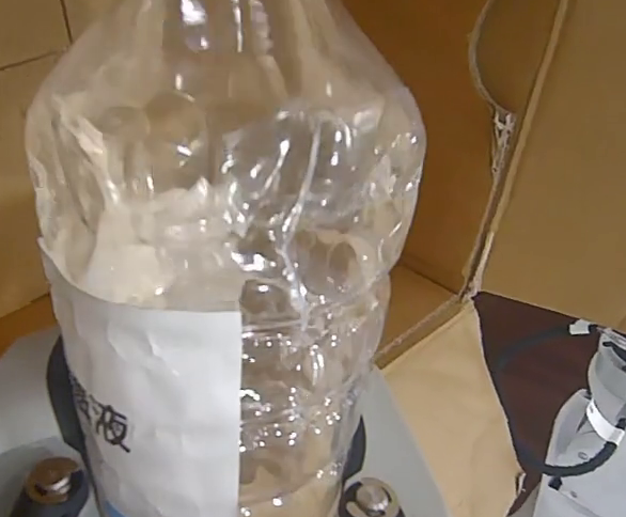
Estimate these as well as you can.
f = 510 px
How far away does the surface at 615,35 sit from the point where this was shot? 21.2 centimetres
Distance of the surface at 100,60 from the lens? 7.6 centimetres
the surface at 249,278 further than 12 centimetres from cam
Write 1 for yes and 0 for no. 0
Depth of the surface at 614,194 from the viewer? 23.6 centimetres
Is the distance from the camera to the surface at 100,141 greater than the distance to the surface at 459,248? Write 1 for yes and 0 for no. 0
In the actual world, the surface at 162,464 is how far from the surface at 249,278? 3.4 centimetres
